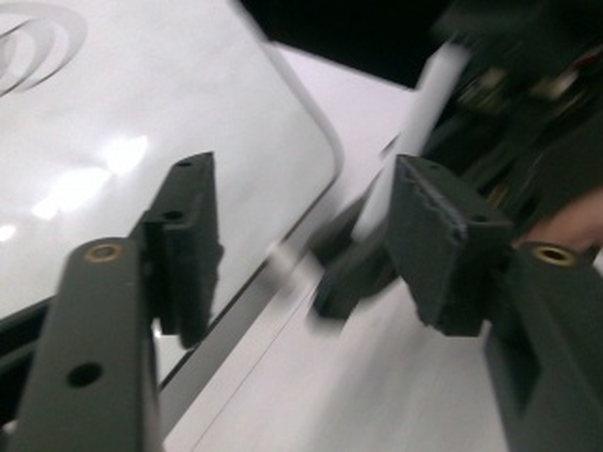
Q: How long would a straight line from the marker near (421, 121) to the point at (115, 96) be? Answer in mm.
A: 159 mm
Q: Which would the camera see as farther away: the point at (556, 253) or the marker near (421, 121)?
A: the marker near (421, 121)
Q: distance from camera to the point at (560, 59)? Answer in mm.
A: 143 mm
